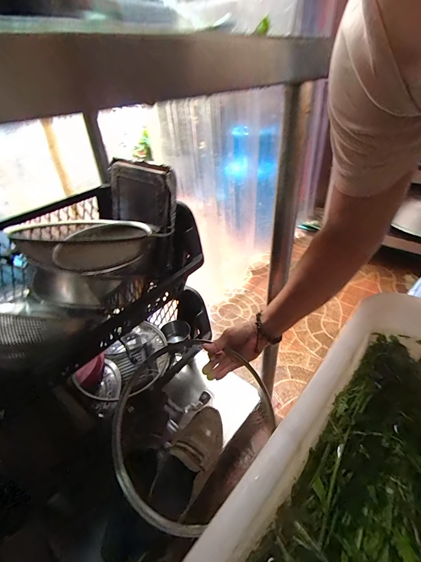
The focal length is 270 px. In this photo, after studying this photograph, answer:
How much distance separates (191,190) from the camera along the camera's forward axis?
0.81m

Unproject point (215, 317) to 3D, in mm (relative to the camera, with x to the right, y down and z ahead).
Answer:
(22, 148, 1110)

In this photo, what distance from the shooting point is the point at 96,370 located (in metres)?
0.67

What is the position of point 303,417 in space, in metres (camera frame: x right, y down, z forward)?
(0.081, 0.118, 0.237)

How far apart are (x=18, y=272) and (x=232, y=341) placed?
0.48 m

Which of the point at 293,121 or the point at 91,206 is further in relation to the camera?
the point at 91,206

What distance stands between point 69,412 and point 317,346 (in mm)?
776

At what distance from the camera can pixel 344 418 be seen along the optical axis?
0.894ft

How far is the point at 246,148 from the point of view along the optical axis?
966mm

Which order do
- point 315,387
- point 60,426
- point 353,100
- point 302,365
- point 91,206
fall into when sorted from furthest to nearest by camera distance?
1. point 302,365
2. point 91,206
3. point 60,426
4. point 315,387
5. point 353,100

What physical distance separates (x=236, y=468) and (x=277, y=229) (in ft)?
2.01

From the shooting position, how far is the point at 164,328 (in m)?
0.77

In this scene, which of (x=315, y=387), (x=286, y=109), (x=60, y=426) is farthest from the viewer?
(x=60, y=426)

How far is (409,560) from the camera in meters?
0.20

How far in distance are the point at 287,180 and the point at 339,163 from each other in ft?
0.41

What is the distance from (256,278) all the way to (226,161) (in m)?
0.56

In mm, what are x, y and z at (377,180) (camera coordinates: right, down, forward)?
(161, -97, 265)

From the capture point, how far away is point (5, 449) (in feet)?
1.64

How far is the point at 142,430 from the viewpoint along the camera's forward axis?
61.6 centimetres

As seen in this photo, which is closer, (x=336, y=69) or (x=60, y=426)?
(x=336, y=69)

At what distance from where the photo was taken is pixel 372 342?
35.0 centimetres

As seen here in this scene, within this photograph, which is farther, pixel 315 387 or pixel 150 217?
pixel 150 217

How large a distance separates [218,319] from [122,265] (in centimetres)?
64.0
